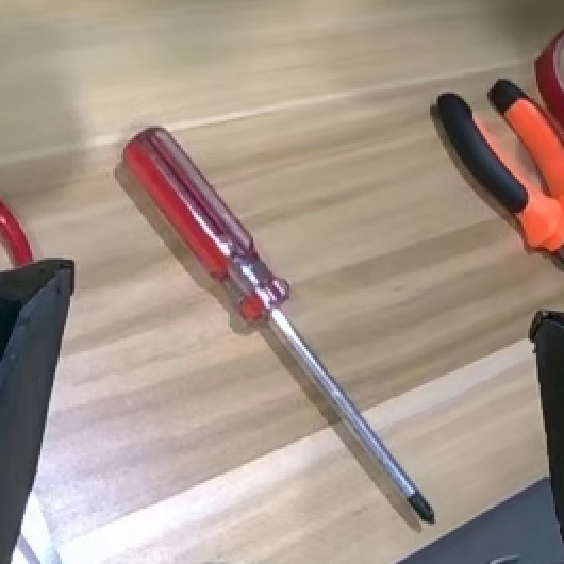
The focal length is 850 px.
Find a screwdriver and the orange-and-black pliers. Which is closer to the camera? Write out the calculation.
Screwdriver: pixel (177, 186), depth ≈ 32.0 cm
Orange-and-black pliers: pixel (560, 222), depth ≈ 38.3 cm
Comparison: 32.0 < 38.3
Answer: screwdriver
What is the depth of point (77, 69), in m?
0.348
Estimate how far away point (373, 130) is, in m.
0.376
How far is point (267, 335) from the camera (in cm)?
31.3
